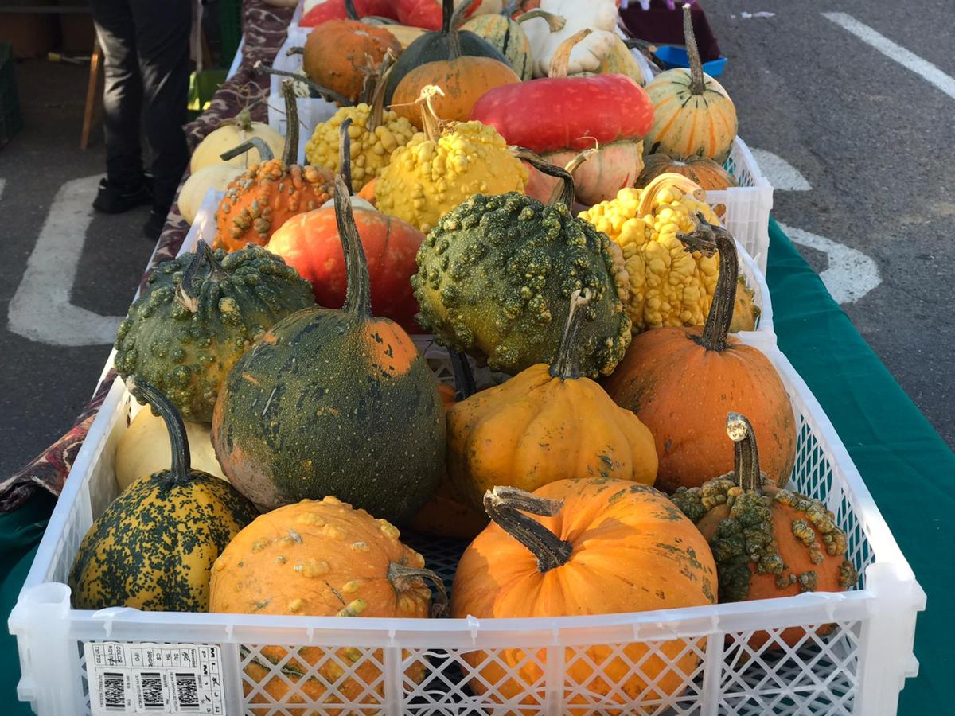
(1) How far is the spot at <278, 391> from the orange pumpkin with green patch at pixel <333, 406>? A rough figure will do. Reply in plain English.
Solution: Looks like 4 cm.
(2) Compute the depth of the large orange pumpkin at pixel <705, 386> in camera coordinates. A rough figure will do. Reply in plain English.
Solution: I'd say 111 cm.
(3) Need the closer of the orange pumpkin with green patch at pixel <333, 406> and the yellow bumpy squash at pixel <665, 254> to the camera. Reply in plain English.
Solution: The orange pumpkin with green patch is closest.
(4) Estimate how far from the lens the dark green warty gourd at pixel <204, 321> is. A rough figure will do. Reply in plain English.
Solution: Depth: 108 cm.
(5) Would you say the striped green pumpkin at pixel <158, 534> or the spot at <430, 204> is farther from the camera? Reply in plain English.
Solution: The spot at <430, 204>.
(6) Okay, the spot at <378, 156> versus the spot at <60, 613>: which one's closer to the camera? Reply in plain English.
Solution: That would be the spot at <60, 613>.
